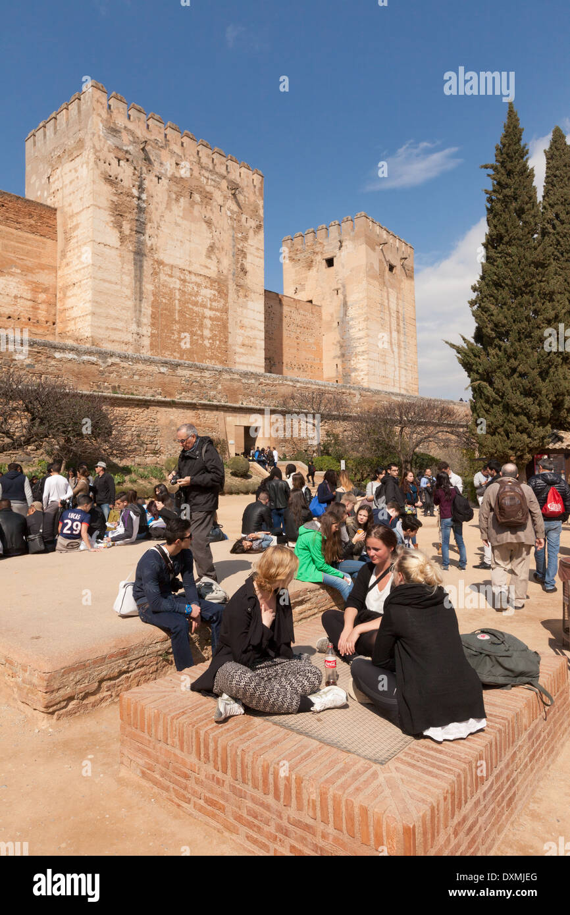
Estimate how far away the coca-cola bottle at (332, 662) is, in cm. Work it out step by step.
Endpoints: (329, 642), (331, 685)
Physical size ≈ 27.8 cm
Size in pixels = √((331 − 329)² + (685 − 642)²) = 43 px
Focal length ≈ 520 px
Distance from the camera = focal length × physical size ÷ size in pixels = 520 × 27.8 ÷ 43 = 336.2 cm
